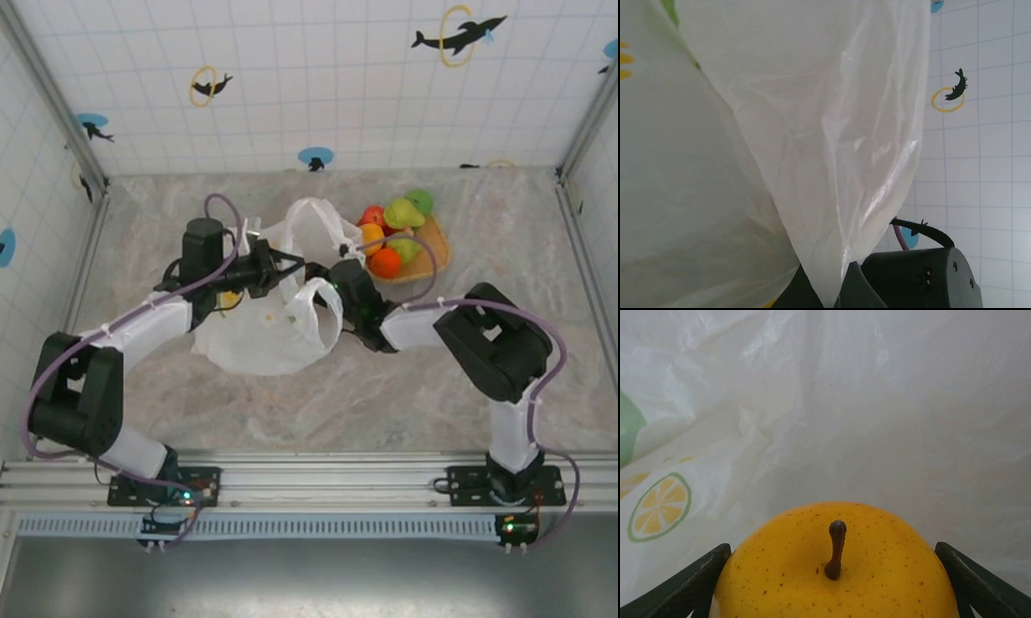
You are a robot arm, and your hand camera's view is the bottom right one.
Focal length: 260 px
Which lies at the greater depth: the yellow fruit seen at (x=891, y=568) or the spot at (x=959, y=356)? spot at (x=959, y=356)
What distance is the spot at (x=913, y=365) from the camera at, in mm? 201
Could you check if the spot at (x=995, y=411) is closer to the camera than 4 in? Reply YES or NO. NO
